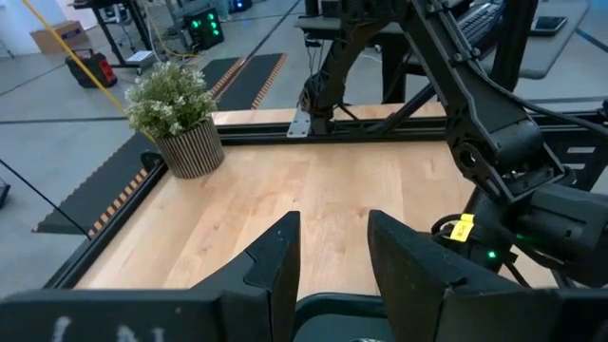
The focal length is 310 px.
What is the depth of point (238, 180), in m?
0.664
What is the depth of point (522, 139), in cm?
29.0
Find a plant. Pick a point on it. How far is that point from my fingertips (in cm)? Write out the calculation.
Where the fingertips would meet: pixel (335, 227), depth ≈ 11.0 cm
Plant: pixel (172, 104), depth ≈ 58.2 cm
Ahead = object depth - fingertip depth = 58.2 - 11.0 = 47.2 cm
Right of the fingertips ≈ -26.5 cm
Down from the fingertips ≈ -15.0 cm
Straight-line distance = √(ahead² + right² + down²) = √(47.2² + (-26.5)² + (-15.0)²) = 56.2 cm
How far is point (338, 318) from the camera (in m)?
0.402
